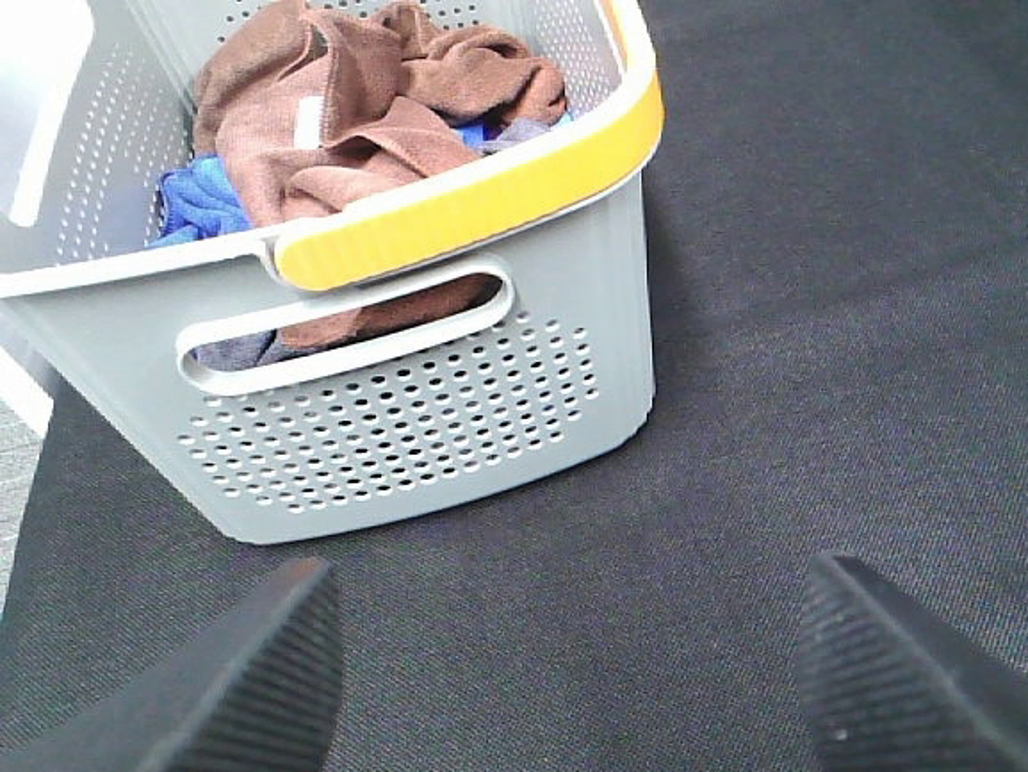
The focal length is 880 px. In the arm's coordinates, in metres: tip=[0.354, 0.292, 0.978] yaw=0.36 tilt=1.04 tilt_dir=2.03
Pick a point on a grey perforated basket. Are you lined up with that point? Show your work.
Grey perforated basket: pixel (448, 410)
Going straight down, the gripper lands: below the picture
Gap right in the picture ≈ -0.075 m
Gap up in the picture ≈ 0.170 m
Picture right, in the arm's axes = (cos(yaw), sin(yaw)) = (cos(0.36), sin(0.36)) = (0.936, 0.352)
Picture up, in the arm's axes = (-sin(yaw), cos(yaw)) = (-0.352, 0.936)
Move = gap right × picture right + gap up × picture up = -0.075 × (0.936, 0.352) + 0.170 × (-0.352, 0.936) = (-0.130, 0.133) m
Goal = tip + move = (0.354, 0.292) + (-0.130, 0.133) = (0.224, 0.425) m
Distance to move = √((-0.130)² + 0.133²) = 0.186 m
Lined up (within 0.02 m)? 0.186 ≥ 0.02, so no
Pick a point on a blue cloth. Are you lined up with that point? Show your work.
Blue cloth: pixel (200, 195)
Going straight down, the gripper lands: below the picture
Gap right in the picture ≈ -0.227 m
Gap up in the picture ≈ 0.332 m
Picture right, in the arm's axes = (cos(yaw), sin(yaw)) = (cos(0.36), sin(0.36)) = (0.936, 0.352)
Picture up, in the arm's axes = (-sin(yaw), cos(yaw)) = (-0.352, 0.936)
Move = gap right × picture right + gap up × picture up = -0.227 × (0.936, 0.352) + 0.332 × (-0.352, 0.936) = (-0.329, 0.231) m
Goal = tip + move = (0.354, 0.292) + (-0.329, 0.231) = (0.025, 0.523) m
Distance to move = √((-0.329)² + 0.231²) = 0.402 m
Lined up (within 0.02 m)? 0.402 ≥ 0.02, so no
